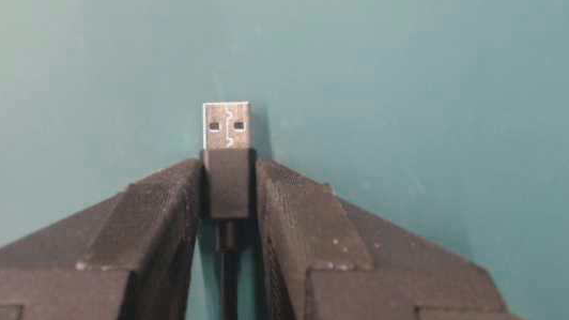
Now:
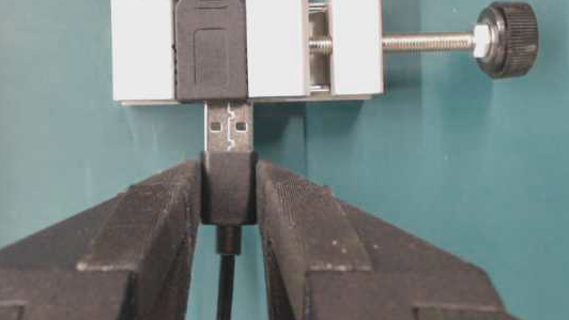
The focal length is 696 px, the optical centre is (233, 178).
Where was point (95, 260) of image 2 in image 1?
on the gripper
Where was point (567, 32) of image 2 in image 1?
out of view
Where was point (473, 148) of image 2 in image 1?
out of view
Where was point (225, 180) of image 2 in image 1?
moved
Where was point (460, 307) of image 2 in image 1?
on the gripper
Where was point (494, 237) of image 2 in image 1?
out of view
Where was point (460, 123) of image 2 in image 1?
out of view
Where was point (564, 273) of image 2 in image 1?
out of view
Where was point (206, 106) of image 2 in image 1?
moved
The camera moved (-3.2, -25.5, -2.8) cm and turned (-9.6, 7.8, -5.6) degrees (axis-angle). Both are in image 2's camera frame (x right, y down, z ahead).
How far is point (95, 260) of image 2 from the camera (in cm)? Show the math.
Match in image 1: it moves with the camera, so can't triangulate
Depth by eye ≈ 8.5 cm
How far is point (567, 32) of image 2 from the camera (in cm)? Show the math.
Match in image 1: out of view, so can't triangulate
Depth by eye ≈ 16.9 cm
